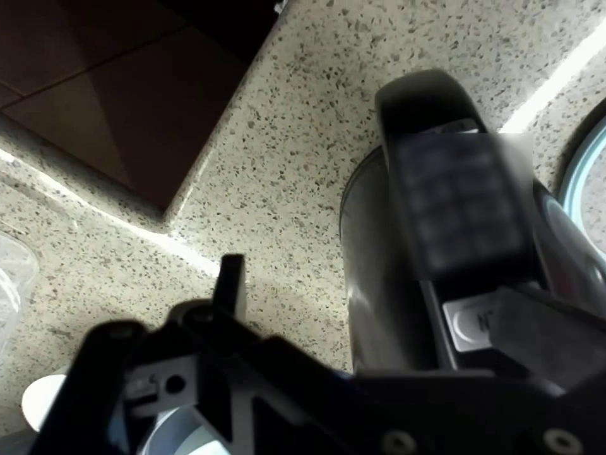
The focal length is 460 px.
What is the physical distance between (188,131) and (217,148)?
288 millimetres

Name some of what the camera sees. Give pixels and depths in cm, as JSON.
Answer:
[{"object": "silver button", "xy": [469, 326], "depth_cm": 15.3}]

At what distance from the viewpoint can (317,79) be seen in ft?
1.110

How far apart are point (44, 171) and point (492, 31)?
366mm

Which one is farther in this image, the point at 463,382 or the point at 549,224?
the point at 549,224

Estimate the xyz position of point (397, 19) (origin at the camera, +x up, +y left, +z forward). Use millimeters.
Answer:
(140, -63, 315)

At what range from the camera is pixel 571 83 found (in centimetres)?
33.0

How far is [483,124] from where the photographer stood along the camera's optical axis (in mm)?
166

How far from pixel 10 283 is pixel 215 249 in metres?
0.214

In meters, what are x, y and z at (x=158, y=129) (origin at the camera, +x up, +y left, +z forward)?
(0.126, 0.185, 0.587)

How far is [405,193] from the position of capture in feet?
0.534

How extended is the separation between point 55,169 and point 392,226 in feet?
0.976

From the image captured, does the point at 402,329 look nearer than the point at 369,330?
Yes

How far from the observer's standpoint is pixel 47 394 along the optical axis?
1.449 feet

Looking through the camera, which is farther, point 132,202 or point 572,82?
point 132,202

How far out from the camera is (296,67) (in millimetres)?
335

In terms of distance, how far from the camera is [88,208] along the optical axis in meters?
0.405

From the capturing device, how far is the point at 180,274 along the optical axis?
434 millimetres
